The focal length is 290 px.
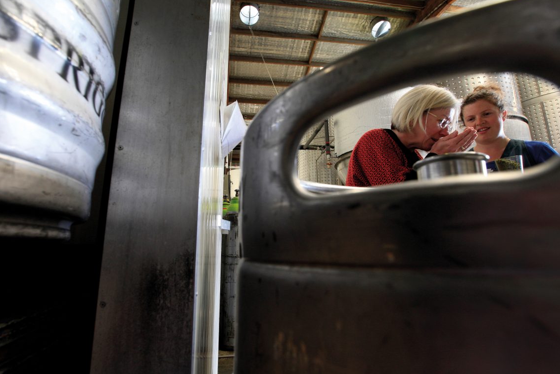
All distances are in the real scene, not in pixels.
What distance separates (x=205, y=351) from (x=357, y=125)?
311 cm

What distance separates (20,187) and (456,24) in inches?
20.1

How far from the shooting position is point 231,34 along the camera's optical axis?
395cm

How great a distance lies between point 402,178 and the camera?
1.23m

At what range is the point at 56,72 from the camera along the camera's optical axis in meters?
0.39

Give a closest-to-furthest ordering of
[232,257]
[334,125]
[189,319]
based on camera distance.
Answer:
[189,319], [232,257], [334,125]

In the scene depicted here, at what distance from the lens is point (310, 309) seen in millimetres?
311

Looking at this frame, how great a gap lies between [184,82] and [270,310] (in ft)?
1.95

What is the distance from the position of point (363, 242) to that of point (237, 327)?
0.25 metres

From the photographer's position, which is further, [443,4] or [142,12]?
[443,4]

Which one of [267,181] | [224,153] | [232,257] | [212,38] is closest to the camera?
[267,181]

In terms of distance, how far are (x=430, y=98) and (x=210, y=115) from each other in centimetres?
105

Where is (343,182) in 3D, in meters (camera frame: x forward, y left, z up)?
(4.01, -0.85, 0.07)

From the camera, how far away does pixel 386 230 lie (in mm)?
275

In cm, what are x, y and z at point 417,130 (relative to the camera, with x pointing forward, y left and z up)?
(143, -66, 27)

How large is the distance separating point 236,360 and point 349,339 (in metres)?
0.22

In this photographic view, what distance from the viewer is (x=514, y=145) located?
1731mm

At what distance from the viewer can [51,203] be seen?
40 centimetres

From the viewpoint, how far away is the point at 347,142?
12.1ft

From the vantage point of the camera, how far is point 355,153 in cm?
145

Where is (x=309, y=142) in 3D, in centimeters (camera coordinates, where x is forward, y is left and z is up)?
(567, -57, 87)

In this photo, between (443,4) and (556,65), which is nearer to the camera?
(556,65)

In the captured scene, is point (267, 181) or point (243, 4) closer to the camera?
point (267, 181)
